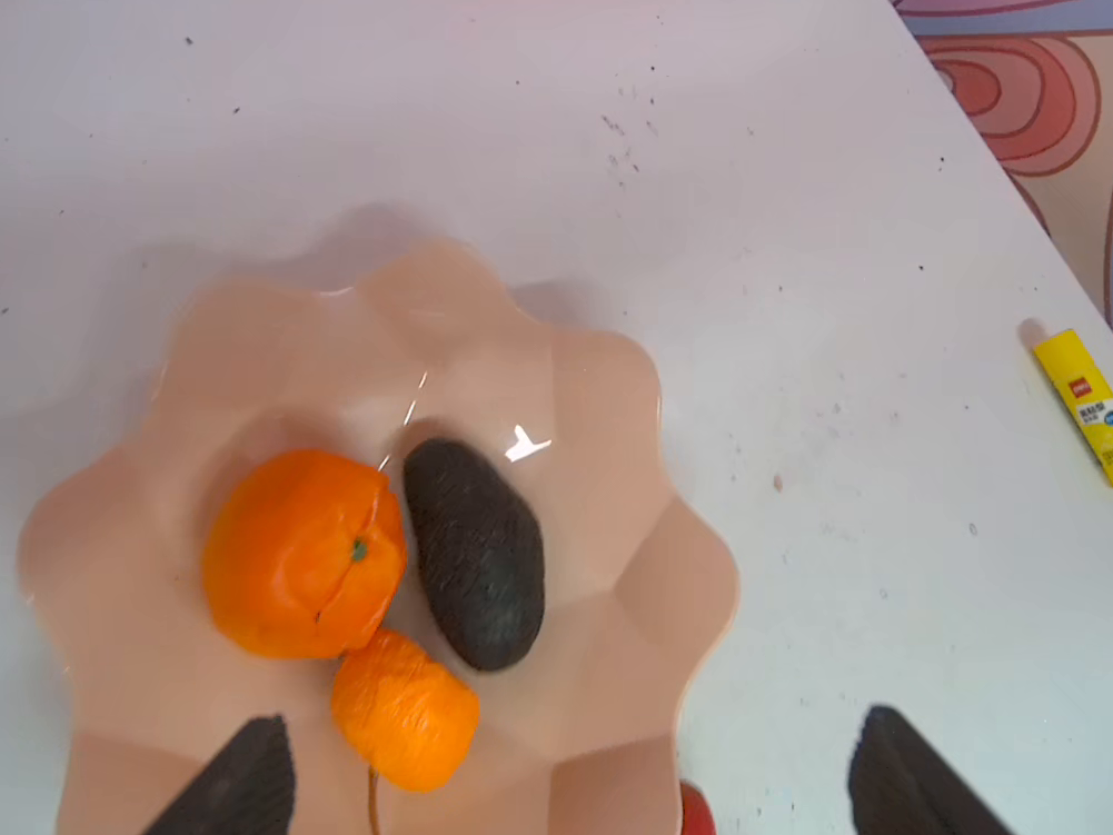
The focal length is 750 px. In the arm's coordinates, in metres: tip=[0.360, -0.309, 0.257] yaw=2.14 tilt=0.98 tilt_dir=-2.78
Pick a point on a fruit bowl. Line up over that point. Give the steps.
Fruit bowl: at (130, 564)
Going straight down, the gripper lands at: (382, 762)
Gap right in the image ≈ -0.094 m
Gap up in the image ≈ 0.059 m
Image right, in the arm's axes = (cos(yaw), sin(yaw)) = (cos(2.14), sin(2.14)) = (-0.539, 0.842)
Image up, in the arm's axes = (-sin(yaw), cos(yaw)) = (-0.842, -0.539)
Move = gap right × image right + gap up × image up = -0.094 × (-0.539, 0.842) + 0.059 × (-0.842, -0.539) = (0.001, -0.111) m
Goal = tip + move = (0.360, -0.309) + (0.001, -0.111) = (0.361, -0.420) m
Length of the move = √(0.001² + (-0.111)²) = 0.111 m
Already lined up (within 0.02 m)? 0.111 ≥ 0.02, so no
